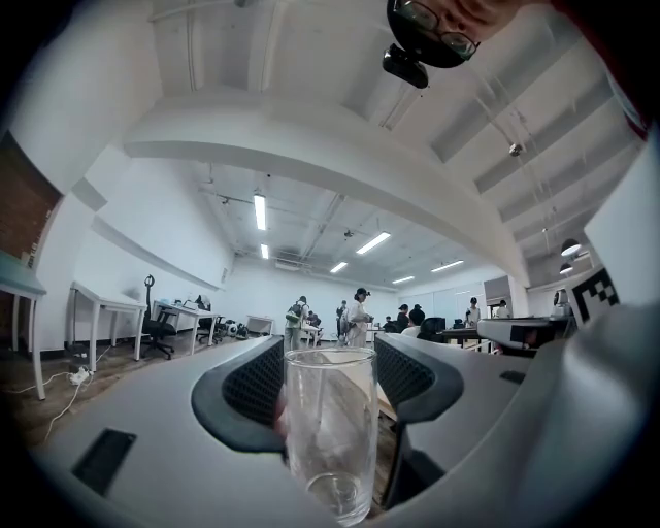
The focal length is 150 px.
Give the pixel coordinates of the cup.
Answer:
[328,430]

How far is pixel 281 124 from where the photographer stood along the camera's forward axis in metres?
1.129

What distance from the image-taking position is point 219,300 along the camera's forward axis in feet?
16.922

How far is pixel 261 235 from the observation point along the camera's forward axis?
5092 mm

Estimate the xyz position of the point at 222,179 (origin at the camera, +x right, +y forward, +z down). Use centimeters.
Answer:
(-221.2, 267.1, -168.5)

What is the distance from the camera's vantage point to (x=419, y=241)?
4.754 m

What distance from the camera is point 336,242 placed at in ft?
17.758

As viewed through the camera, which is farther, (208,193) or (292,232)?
(292,232)

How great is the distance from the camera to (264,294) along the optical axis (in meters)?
5.857

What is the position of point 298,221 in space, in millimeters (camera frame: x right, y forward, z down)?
(-837, 4230, -1104)

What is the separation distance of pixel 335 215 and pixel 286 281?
3.579 meters

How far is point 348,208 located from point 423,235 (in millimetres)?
2605

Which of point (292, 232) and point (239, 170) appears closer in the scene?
point (239, 170)

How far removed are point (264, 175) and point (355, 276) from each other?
5.550 metres

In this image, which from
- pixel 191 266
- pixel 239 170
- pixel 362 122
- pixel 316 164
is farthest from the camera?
pixel 191 266

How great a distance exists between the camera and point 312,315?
589.7cm

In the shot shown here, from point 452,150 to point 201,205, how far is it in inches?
200.37

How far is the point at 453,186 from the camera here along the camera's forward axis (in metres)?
1.931
